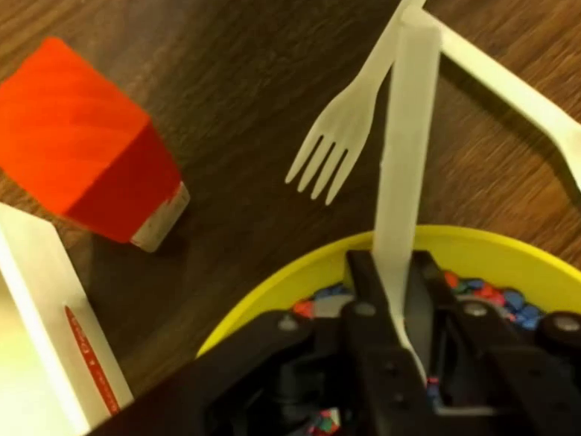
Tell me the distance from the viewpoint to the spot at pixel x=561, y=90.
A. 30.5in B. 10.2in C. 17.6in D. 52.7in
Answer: B
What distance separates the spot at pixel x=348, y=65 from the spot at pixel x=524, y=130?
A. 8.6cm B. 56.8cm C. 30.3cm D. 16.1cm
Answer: A
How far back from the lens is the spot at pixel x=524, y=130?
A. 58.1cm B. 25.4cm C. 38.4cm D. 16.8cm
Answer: B
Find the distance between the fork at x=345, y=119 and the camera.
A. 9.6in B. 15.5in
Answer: A
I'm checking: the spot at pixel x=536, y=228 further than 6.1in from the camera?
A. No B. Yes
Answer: B
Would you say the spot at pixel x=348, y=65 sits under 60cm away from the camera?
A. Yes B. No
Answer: A
